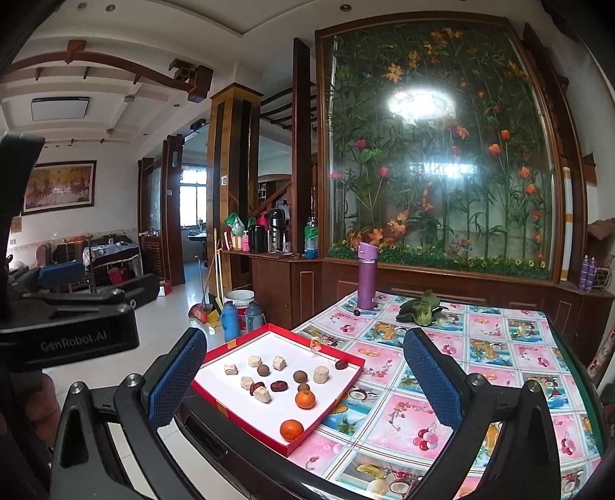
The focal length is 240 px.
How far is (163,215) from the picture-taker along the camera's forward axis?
3.274 meters

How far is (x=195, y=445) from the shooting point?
0.884 ft

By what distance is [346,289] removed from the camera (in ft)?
5.622

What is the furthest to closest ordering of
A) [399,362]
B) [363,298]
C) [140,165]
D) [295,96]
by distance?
[140,165]
[295,96]
[363,298]
[399,362]

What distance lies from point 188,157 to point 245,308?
14.593ft

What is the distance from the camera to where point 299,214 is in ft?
6.128

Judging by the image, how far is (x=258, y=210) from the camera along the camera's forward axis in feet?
7.706

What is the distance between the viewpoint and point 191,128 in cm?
284.6

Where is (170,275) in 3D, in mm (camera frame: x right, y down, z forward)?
(-2162, 253, 3380)

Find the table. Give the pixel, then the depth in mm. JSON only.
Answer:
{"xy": [442, 362], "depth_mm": 79}

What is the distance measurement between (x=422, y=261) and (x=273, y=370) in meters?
1.355

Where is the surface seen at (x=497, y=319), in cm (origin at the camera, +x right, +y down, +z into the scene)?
(62.0, 19.1, 55.5)

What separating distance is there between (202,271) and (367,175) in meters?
3.410

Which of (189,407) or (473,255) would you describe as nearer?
(189,407)

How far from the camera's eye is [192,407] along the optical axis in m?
0.308

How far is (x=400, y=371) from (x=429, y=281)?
44.01 inches

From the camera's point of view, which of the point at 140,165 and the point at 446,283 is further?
the point at 140,165

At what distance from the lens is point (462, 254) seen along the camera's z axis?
1.311 meters
